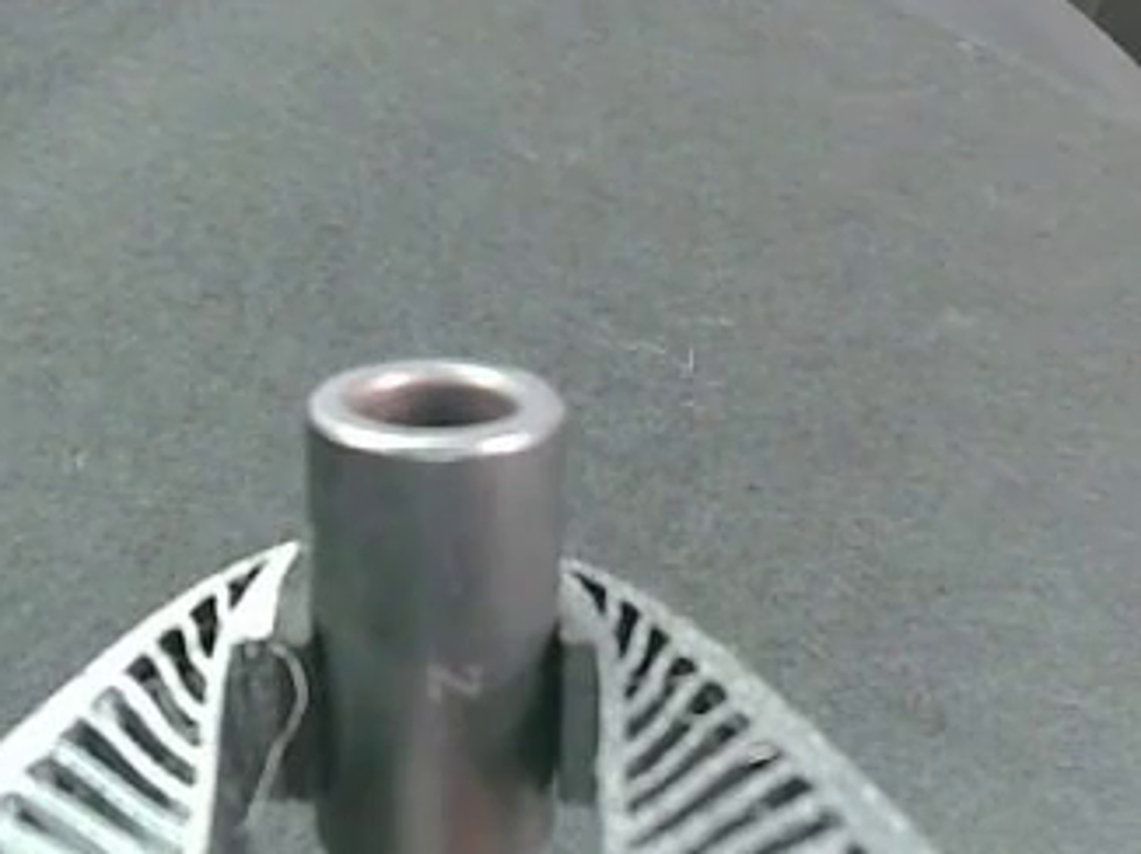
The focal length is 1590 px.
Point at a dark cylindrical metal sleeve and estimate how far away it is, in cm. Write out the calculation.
Pixel: (435, 614)
Edges: (313, 621), (554, 621)
Size in the image = 554 − 313 = 241 px
Real size ≈ 1.8 cm
Depth = focal length × real size / size in the image = 1590 × 1.8 / 241 = 11.9 cm
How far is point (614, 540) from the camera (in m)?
0.311
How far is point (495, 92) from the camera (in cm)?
41.3
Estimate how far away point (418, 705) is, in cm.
11.7
